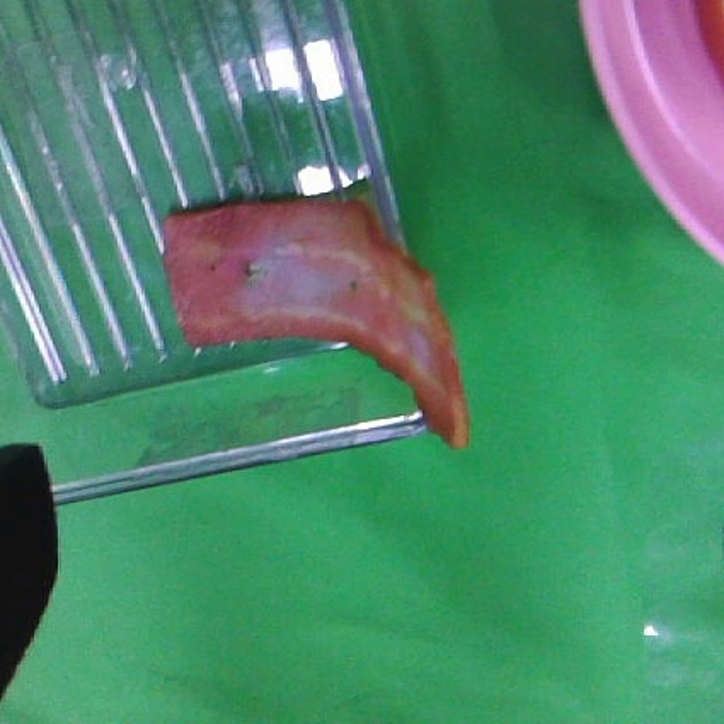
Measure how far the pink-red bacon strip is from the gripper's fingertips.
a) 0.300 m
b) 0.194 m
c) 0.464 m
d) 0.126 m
d
